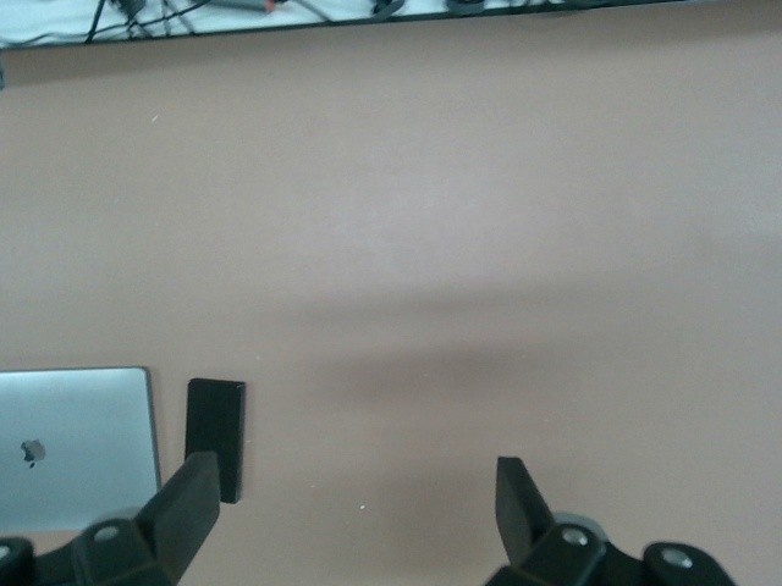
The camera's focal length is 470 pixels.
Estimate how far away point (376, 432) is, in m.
0.60
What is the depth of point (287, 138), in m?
0.57
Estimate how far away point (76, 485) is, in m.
0.61
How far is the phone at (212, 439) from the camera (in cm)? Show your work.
Real span ≈ 7.3 cm
Endpoints: (186, 439), (243, 441)
Span in pixels = √((243 − 186)² + (441 − 439)²) = 57 px
Distance = focal length × real span ÷ span in pixels = 470 × 7.3 ÷ 57 = 60.2 cm
